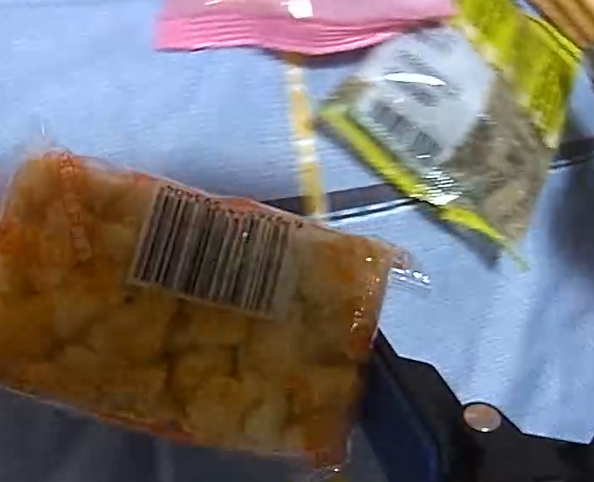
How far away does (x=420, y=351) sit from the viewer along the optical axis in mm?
155

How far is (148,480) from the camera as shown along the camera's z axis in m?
0.129

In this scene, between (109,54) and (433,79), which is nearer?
(109,54)

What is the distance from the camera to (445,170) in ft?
0.517

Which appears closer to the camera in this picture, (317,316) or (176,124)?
(317,316)

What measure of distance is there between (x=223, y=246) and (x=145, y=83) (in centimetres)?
5.9

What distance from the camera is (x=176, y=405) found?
0.311ft

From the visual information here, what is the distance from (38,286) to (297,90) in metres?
0.090

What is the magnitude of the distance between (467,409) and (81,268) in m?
0.077

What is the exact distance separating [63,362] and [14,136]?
0.067m

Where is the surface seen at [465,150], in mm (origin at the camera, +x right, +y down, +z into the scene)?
(55, -27, 160)

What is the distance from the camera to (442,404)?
0.094 m

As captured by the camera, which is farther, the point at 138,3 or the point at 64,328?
the point at 138,3

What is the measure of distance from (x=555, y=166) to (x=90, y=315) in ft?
0.533

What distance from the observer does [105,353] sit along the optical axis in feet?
0.301

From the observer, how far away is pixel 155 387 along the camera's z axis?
9.4 centimetres

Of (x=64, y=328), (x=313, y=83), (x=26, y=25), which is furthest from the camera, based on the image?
(x=313, y=83)

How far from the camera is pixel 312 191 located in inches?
5.73

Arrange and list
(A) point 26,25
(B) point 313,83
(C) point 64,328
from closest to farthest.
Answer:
1. (C) point 64,328
2. (A) point 26,25
3. (B) point 313,83

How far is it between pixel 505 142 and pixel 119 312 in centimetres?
13.3

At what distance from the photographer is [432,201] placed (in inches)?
6.14

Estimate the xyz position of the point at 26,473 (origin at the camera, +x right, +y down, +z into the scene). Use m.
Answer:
(-0.068, 0.066, 0.119)

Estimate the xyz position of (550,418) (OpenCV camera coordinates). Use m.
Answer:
(0.098, 0.066, 0.172)
